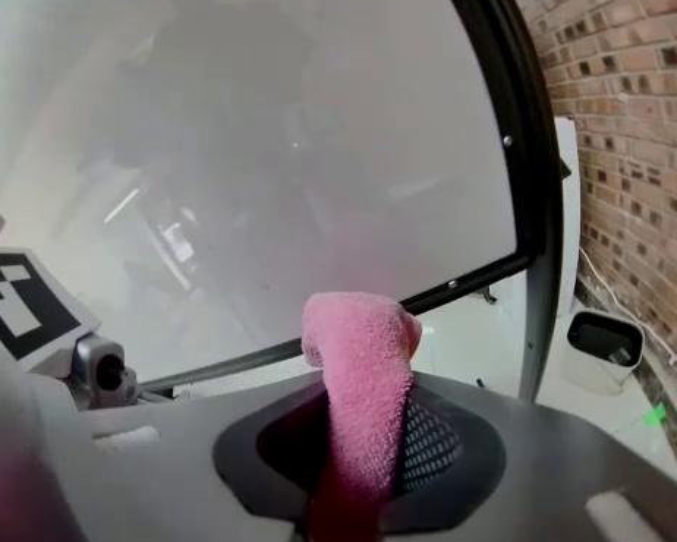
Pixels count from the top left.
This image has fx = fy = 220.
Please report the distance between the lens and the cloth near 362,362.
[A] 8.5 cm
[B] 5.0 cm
[A] 8.5 cm
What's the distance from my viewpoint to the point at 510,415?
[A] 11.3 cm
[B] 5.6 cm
[B] 5.6 cm
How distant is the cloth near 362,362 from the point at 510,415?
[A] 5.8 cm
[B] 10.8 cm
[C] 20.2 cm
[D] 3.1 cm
[A] 5.8 cm
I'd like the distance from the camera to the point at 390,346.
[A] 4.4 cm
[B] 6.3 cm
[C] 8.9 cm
[C] 8.9 cm
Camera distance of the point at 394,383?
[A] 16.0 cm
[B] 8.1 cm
[B] 8.1 cm
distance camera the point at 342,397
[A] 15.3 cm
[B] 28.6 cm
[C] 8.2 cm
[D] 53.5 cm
[C] 8.2 cm
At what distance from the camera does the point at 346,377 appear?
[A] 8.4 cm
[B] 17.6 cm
[A] 8.4 cm
